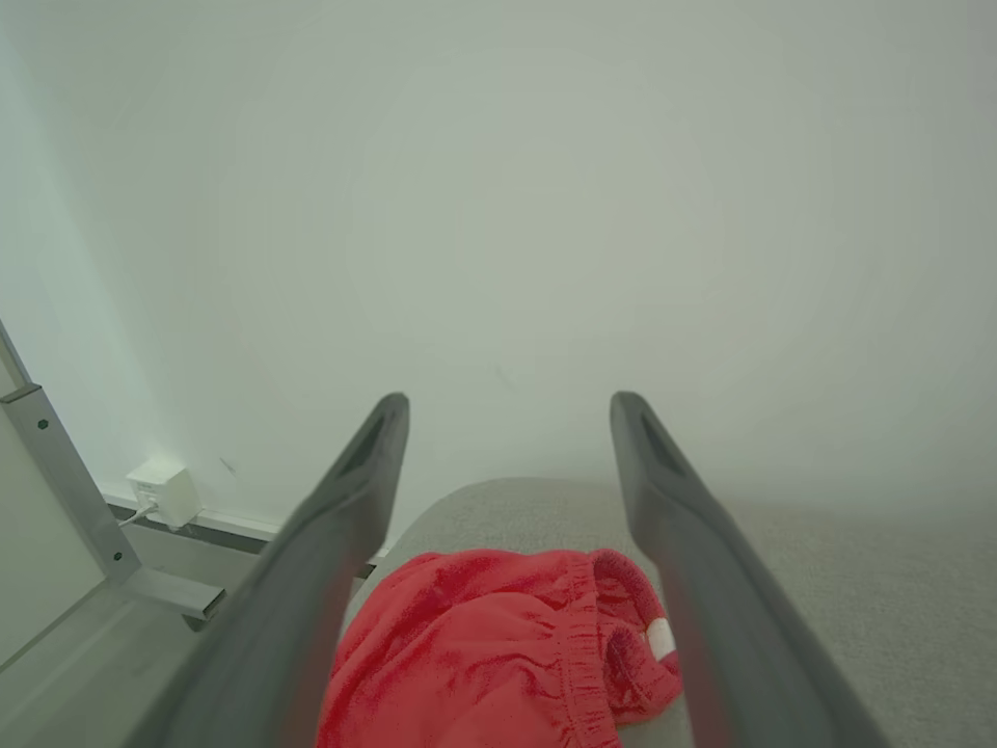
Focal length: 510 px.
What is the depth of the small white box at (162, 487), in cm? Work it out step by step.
True size ~ 12.1 cm
Edge pixels: (150, 461), (181, 526)
Apparent size = sqrt((181 - 150)**2 + (526 - 461)**2) = 72 px
Distance from the camera = focal length * true size / apparent size = 510 * 12.1 / 72 = 85.7 cm
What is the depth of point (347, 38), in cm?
45.5
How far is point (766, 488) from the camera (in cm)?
49.3
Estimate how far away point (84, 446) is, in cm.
87.7
